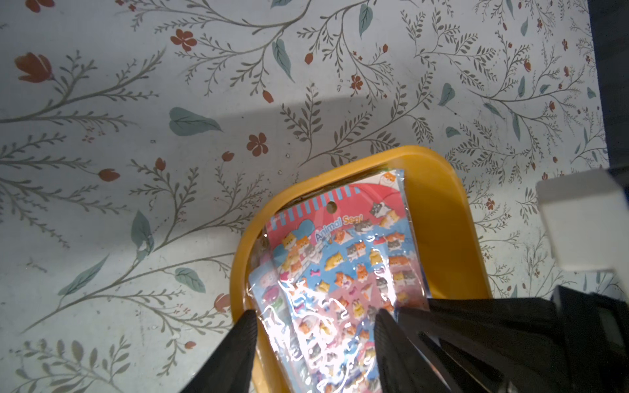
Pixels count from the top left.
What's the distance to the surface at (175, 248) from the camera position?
14.5 centimeters

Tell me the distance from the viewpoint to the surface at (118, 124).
13.5 centimeters

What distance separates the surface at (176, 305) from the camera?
14.4 centimeters

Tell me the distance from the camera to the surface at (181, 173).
14.7 centimeters

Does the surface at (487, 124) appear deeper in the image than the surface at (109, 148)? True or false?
true

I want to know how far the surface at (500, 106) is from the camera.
27.9 centimeters

